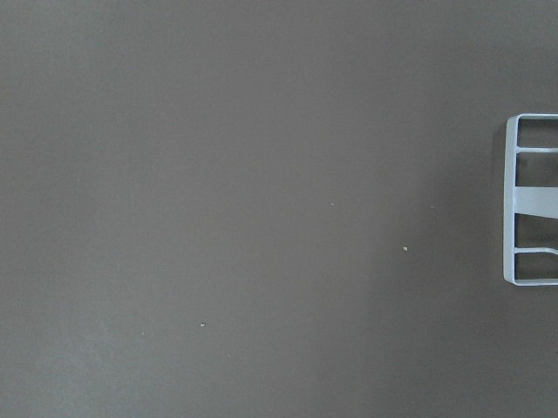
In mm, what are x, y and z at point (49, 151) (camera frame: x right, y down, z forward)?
(-190, -50, 334)

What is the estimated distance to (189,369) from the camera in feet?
1.120

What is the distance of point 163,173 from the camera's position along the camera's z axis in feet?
1.089

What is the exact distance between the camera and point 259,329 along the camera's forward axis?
0.337 m

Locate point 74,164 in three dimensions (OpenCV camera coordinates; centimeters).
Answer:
(-16.9, -3.9, 33.4)

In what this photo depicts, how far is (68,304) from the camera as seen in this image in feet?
1.122

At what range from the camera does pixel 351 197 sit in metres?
0.327

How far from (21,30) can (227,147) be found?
19.5cm

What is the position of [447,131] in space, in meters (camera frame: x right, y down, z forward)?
(0.133, -0.064, 0.321)

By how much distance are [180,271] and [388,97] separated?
0.219 meters

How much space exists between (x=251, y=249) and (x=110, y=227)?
0.389 ft

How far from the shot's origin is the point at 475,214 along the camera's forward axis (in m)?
0.324

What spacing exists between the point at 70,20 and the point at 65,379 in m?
0.300

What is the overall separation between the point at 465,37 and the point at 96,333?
385mm

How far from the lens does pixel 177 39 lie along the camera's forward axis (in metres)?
0.325

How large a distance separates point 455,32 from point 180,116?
0.745 ft

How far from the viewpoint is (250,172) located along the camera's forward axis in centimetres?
32.9

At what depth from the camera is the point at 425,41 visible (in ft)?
1.041
